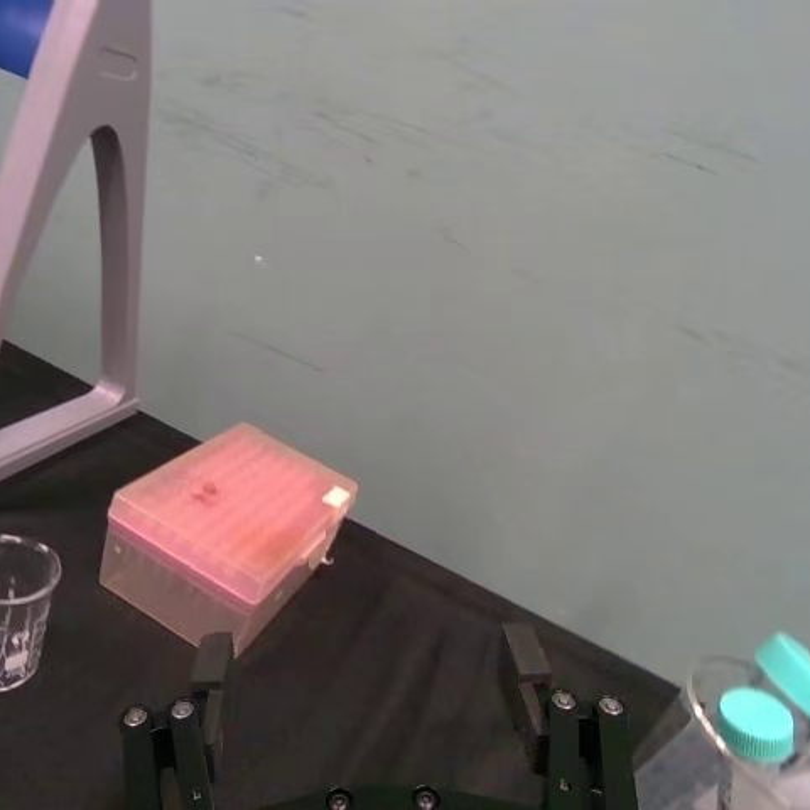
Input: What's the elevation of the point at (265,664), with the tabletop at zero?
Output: 0.0 inches
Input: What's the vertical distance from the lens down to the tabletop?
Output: 9.6 inches
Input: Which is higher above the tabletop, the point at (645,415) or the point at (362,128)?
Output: the point at (362,128)
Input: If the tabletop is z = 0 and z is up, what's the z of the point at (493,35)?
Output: 12.5 inches
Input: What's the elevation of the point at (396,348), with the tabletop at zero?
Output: 1.0 inches
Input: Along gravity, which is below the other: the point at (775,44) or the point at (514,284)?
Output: the point at (514,284)
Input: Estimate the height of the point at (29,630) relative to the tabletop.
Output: 1.3 inches
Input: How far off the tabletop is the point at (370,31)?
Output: 11.4 inches
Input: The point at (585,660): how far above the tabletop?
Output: 0.0 inches
